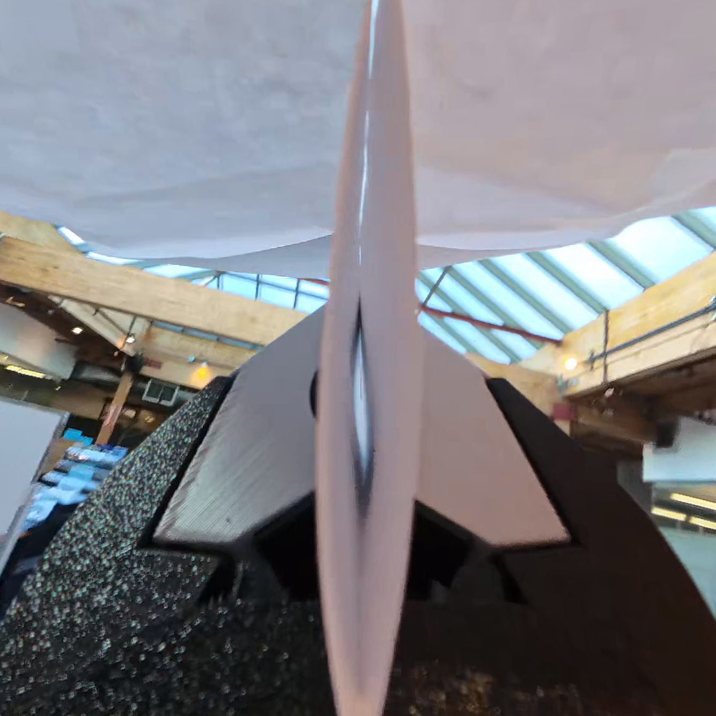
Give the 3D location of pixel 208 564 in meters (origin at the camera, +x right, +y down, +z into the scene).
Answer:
(-0.021, 0.029, 0.063)

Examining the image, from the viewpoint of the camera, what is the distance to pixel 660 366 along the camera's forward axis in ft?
13.24

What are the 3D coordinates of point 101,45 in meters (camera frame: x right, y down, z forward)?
(-0.058, -0.072, 0.096)

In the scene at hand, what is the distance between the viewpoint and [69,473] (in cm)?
364.6

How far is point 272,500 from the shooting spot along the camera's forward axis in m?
0.07

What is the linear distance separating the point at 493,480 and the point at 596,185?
4.20 inches

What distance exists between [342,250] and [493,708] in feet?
0.21

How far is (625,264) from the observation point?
457.9 cm

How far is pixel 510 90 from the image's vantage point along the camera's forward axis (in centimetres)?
10.2

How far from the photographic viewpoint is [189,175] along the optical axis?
0.13m

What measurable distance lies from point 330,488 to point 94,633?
3.4 cm

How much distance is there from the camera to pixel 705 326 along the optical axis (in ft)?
11.76

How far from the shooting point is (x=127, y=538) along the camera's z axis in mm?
66

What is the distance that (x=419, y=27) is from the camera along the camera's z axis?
0.09 m

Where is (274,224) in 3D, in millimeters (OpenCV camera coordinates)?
(-29, -47, 149)

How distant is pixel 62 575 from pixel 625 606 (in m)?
0.08
